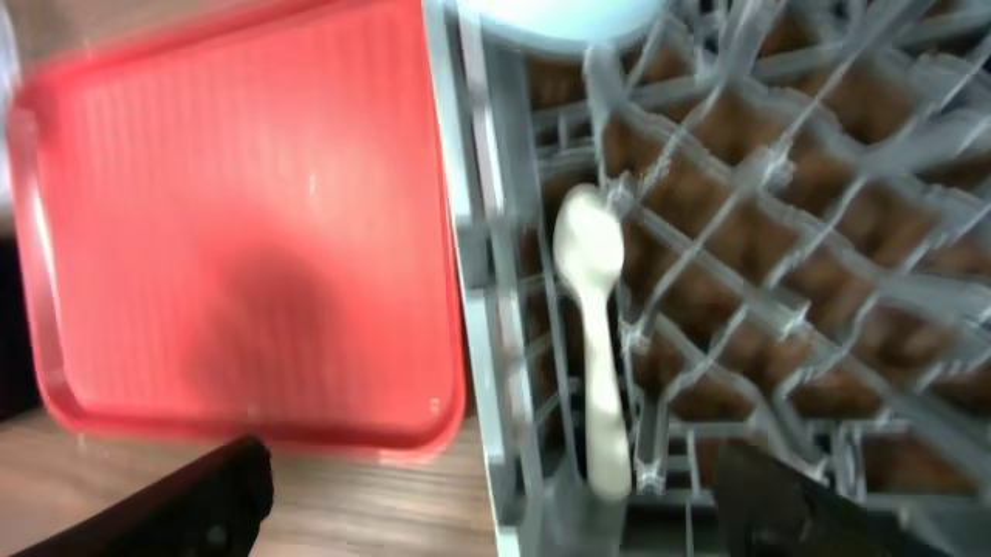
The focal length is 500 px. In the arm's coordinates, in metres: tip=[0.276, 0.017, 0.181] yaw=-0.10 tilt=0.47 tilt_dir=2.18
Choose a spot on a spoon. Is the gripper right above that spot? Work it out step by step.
Spoon: at (596, 341)
Spot straight below the gripper: (595, 323)
Gap right in the image ≈ 0.001 m
Gap up in the image ≈ -0.009 m
Image right, in the arm's axes = (cos(yaw), sin(yaw)) = (cos(-0.10), sin(-0.10)) = (0.995, -0.100)
Image up, in the arm's axes = (-sin(yaw), cos(yaw)) = (0.100, 0.995)
Move = gap right × image right + gap up × image up = 0.001 × (0.995, -0.100) + (-0.009) × (0.100, 0.995) = (0.000, -0.009) m
Goal = tip + move = (0.276, 0.017) + (0.000, -0.009) = (0.276, 0.008) m
Distance to move = √(0.000² + (-0.009)²) = 0.009 m
Lined up (within 0.02 m)? 0.009 < 0.02, so yes
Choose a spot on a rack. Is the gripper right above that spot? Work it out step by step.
Rack: at (744, 232)
Spot straight below the gripper: (595, 323)
Gap right in the image ≈ 0.070 m
Gap up in the image ≈ 0.045 m
Image right, in the arm's axes = (cos(yaw), sin(yaw)) = (cos(-0.10), sin(-0.10)) = (0.995, -0.100)
Image up, in the arm's axes = (-sin(yaw), cos(yaw)) = (0.100, 0.995)
Move = gap right × image right + gap up × image up = 0.070 × (0.995, -0.100) + 0.045 × (0.100, 0.995) = (0.074, 0.038) m
Goal = tip + move = (0.276, 0.017) + (0.074, 0.038) = (0.350, 0.055) m
Distance to move = √(0.074² + 0.038²) = 0.083 m
Lined up (within 0.02 m)? 0.083 ≥ 0.02, so no
